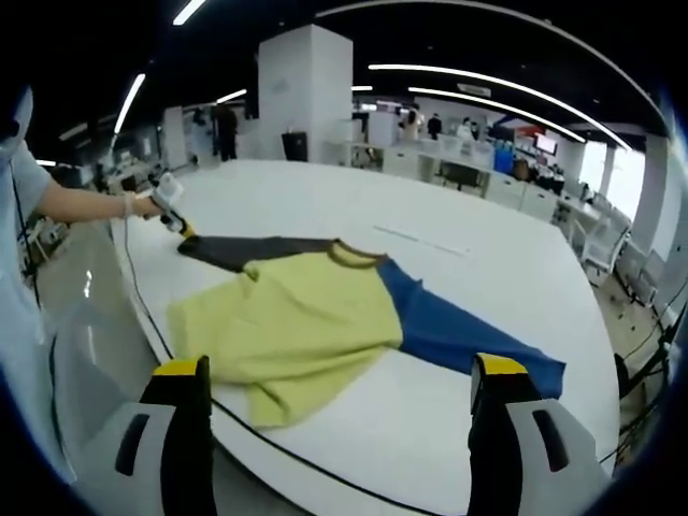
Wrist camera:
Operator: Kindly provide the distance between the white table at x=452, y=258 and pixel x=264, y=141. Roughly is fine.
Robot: about 338 cm
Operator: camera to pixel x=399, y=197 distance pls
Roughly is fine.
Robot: about 83 cm
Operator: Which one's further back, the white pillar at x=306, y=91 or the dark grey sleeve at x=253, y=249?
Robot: the white pillar
